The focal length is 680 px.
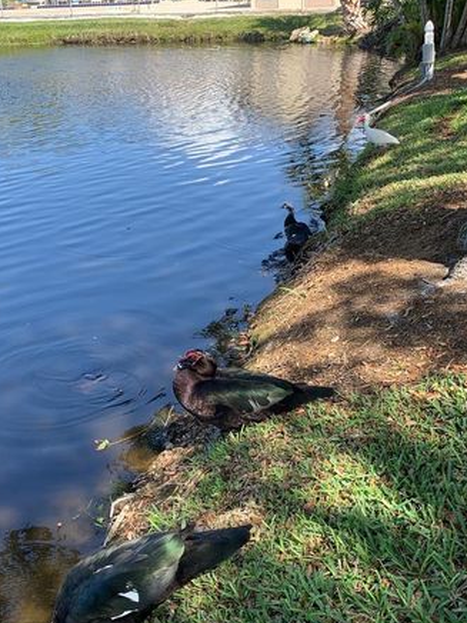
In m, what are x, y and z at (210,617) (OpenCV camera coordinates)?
(-0.10, 1.28, 2.76)

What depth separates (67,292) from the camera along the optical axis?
792 centimetres

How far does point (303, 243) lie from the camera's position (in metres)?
7.97

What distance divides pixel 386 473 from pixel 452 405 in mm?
537

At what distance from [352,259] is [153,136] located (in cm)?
994

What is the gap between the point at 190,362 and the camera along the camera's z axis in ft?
13.6

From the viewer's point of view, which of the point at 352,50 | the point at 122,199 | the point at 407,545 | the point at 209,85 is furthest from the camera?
the point at 352,50

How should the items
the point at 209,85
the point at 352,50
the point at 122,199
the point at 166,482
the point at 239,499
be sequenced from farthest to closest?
the point at 352,50 > the point at 209,85 > the point at 122,199 > the point at 166,482 > the point at 239,499

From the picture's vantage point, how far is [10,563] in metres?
4.10

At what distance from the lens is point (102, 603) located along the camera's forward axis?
281 cm

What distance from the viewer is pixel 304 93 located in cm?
1956

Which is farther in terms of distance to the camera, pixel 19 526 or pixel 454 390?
pixel 19 526

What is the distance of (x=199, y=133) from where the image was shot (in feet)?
49.6

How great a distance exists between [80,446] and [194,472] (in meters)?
1.61

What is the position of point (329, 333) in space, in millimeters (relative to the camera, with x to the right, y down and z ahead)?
(667, 157, 4741)

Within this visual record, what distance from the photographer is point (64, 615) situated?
2917 millimetres

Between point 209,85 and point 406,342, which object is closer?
point 406,342

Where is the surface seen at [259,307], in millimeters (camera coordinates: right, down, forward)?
(259, -30, 6861)

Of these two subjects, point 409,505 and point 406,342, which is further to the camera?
point 406,342

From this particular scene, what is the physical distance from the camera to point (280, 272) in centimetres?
799

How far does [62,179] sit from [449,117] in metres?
6.44

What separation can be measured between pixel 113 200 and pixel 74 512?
7127 mm

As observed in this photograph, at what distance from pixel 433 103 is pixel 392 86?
24.7 ft
